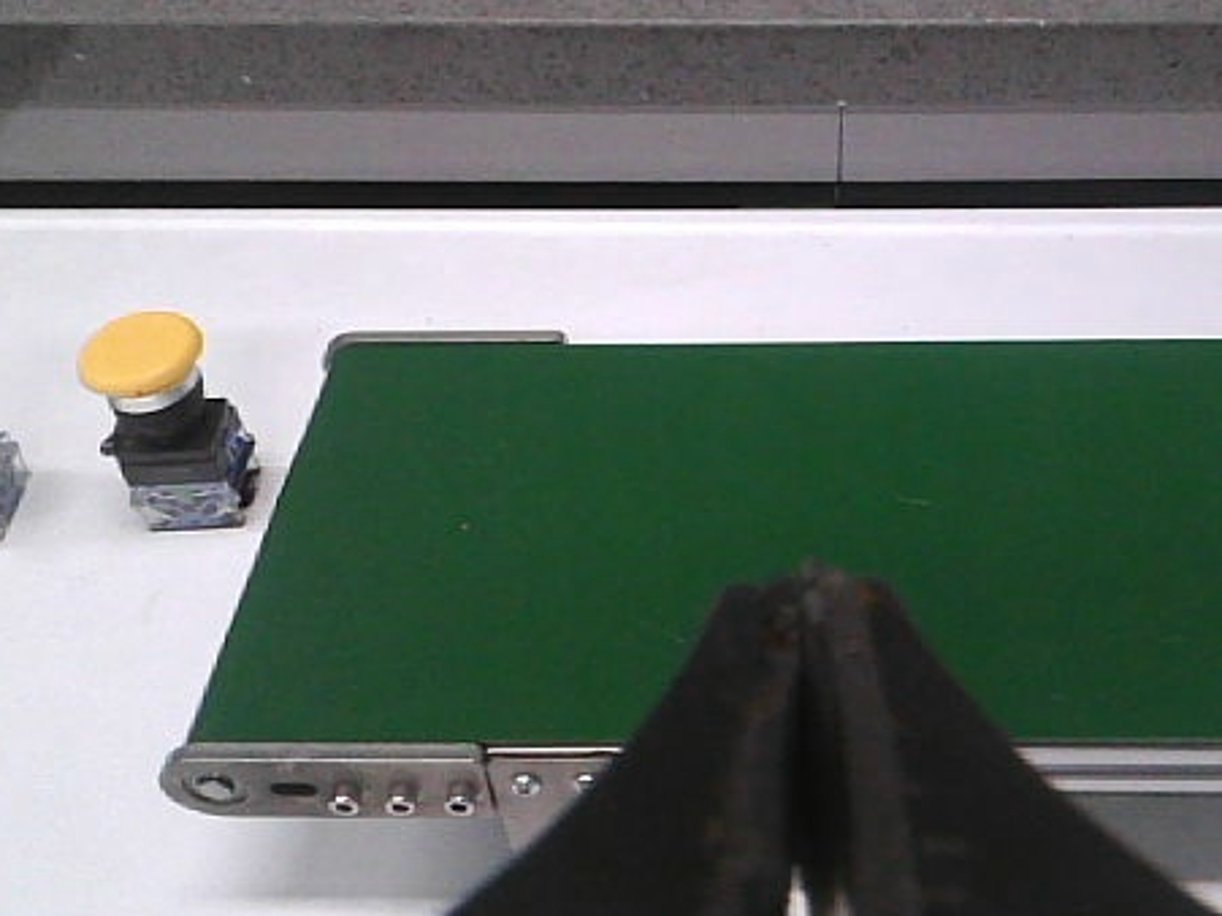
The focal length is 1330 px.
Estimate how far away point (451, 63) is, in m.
0.556
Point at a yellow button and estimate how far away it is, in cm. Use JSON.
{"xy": [144, 356], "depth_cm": 43.0}
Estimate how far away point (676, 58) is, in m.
0.552
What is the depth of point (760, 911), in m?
0.071
